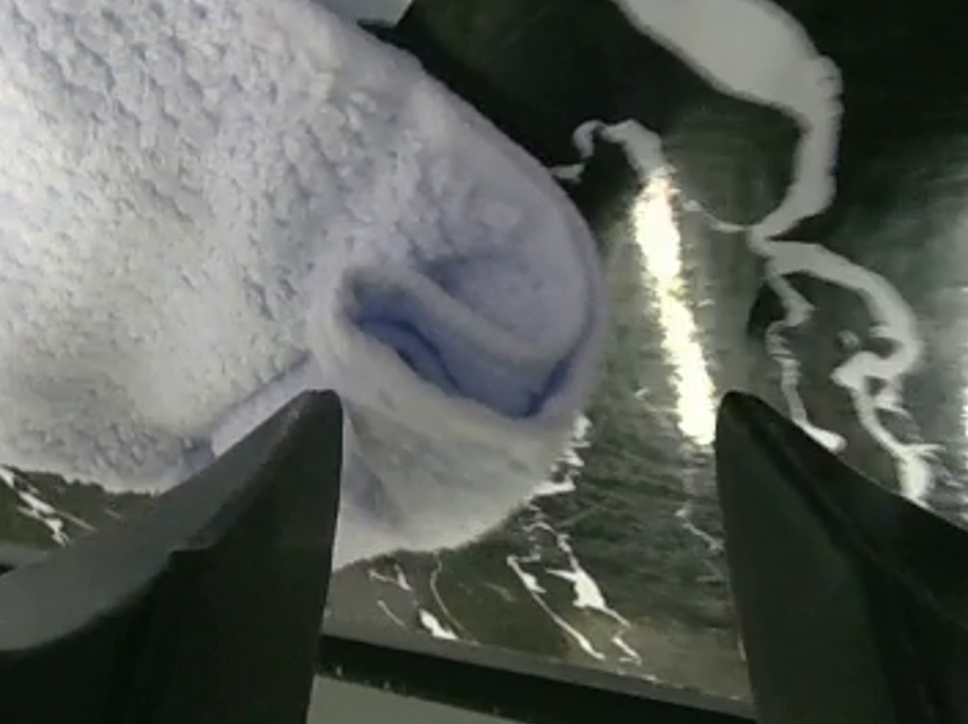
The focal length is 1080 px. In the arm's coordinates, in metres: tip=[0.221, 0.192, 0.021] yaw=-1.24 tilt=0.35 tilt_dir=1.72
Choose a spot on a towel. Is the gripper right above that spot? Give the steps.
Towel: at (1, 130)
Spot straight below the gripper: (527, 417)
Error right in the image: about -0.074 m
Error up in the image: about 0.032 m
Image right, in the arm's axes = (cos(yaw), sin(yaw)) = (cos(-1.24), sin(-1.24)) = (0.325, -0.946)
Image up, in the arm's axes = (-sin(yaw), cos(yaw)) = (0.946, 0.325)
Move = error right * image right + error up * image up = -0.074 * (0.325, -0.946) + 0.032 * (0.946, 0.325) = (0.006, 0.080) m
Target = tip + move = (0.221, 0.192) + (0.006, 0.080) = (0.227, 0.272) m
Distance to move = sqrt(0.006^2 + 0.080^2) = 0.080 m
Lined up (within 0.02 m)? 0.080 >= 0.02, so no
